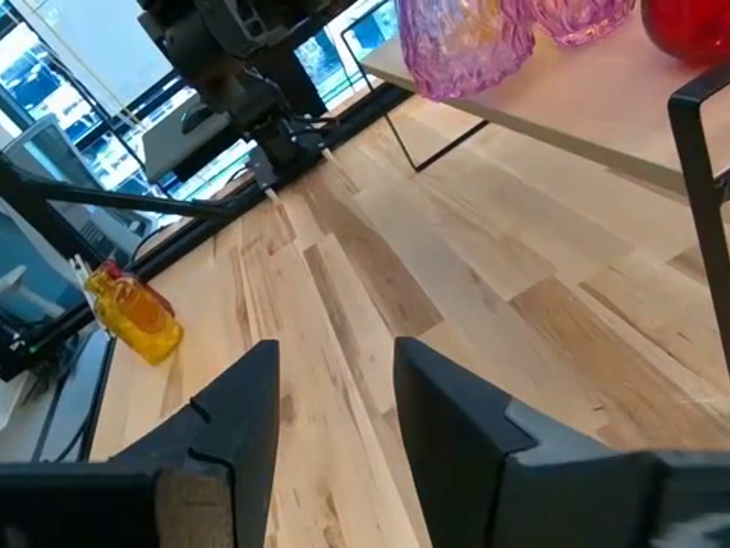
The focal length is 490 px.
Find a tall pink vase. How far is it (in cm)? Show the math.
Position in the image: (466, 37)
Endpoints: (403, 50), (533, 50)
Size in pixels = 533 - 403 = 130 px
Physical size: about 7.0 cm
Depth = focal length * physical size / size in pixels = 490 * 7.0 / 130 = 26.4 cm
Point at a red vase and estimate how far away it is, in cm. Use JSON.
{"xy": [698, 29], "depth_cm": 19.6}
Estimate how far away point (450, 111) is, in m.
0.645
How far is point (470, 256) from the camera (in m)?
0.429
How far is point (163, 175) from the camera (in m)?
1.137
